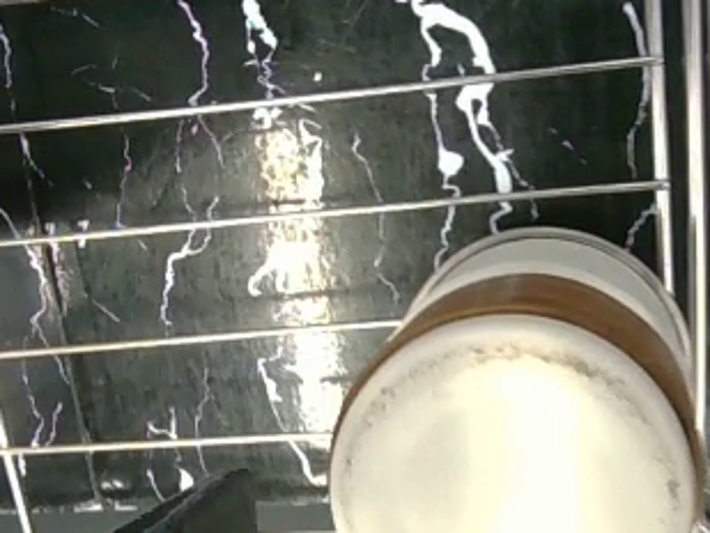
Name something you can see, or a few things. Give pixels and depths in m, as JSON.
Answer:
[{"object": "cup", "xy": [518, 433], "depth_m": 0.146}]

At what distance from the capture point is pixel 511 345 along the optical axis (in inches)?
5.73

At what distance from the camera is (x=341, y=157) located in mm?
264

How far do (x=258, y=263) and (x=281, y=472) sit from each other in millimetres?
66

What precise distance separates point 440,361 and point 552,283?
0.034 meters

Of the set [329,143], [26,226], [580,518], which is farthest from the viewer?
[26,226]

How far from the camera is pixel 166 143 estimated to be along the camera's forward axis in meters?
0.278

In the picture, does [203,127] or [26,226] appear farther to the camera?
[26,226]

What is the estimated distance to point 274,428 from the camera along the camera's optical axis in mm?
285

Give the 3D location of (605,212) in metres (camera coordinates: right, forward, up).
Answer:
(0.069, 0.245, 0.015)

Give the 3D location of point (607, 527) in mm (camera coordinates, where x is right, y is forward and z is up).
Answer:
(42, 144, -44)

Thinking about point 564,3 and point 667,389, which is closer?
point 667,389

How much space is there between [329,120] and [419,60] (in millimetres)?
30

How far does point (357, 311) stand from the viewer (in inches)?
10.64

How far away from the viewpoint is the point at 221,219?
0.909 feet

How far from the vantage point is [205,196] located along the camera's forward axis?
27.7cm

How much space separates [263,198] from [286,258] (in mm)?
18

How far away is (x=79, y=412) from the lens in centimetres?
30.2
